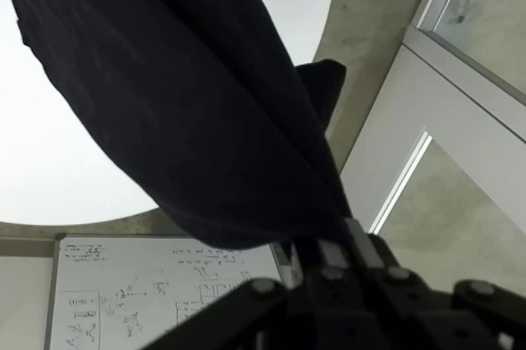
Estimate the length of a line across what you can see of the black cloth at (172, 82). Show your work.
Actual size ≈ 7.6 cm
Edge pixels: (91, 135), (271, 20)
Size in the image = √((271 - 91)² + (135 - 20)²) = 214 px
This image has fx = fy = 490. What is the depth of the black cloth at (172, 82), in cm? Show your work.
Depth = focal length · actual size / size in the image = 490 · 7.6 / 214 = 17.4 cm
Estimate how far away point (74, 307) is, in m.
1.718
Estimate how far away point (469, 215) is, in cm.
222.7
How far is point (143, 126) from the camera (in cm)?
16.7
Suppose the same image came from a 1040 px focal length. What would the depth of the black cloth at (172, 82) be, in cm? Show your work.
Depth = focal length · actual size / size in the image = 1040 · 7.6 / 214 = 36.9 cm
